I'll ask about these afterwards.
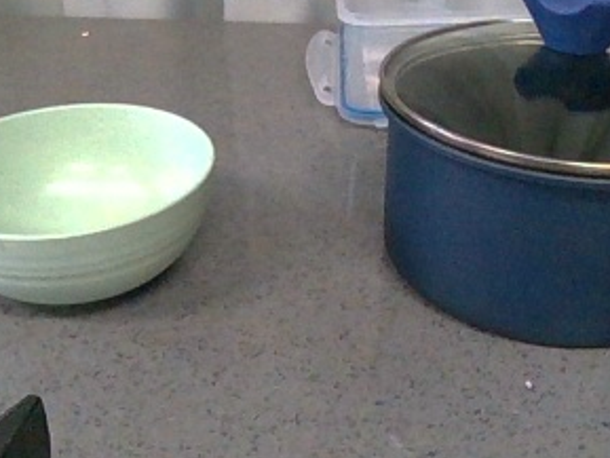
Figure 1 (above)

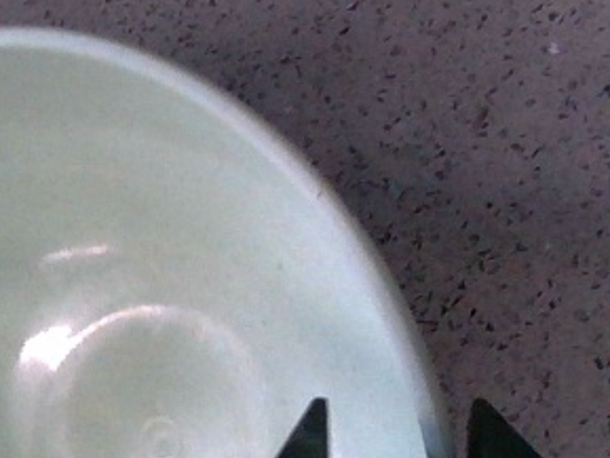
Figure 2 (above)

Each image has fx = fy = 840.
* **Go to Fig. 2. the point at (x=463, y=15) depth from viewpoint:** 18.9 centimeters.
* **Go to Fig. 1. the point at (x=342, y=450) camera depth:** 30.6 centimeters.
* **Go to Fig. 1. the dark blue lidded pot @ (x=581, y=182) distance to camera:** 30.5 centimeters.
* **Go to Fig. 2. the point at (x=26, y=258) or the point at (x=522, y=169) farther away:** The point at (x=522, y=169).
